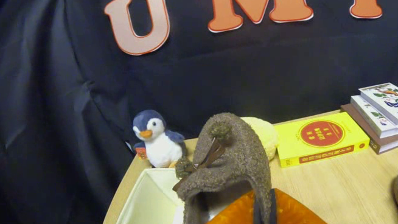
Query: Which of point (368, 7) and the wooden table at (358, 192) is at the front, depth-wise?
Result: the wooden table at (358, 192)
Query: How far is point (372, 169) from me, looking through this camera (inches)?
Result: 13.0 inches
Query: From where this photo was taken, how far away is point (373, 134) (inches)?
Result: 15.3 inches
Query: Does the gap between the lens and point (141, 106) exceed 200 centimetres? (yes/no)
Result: no
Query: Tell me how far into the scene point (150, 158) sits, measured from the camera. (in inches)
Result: 24.1 inches
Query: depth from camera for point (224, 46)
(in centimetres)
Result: 65.1 centimetres
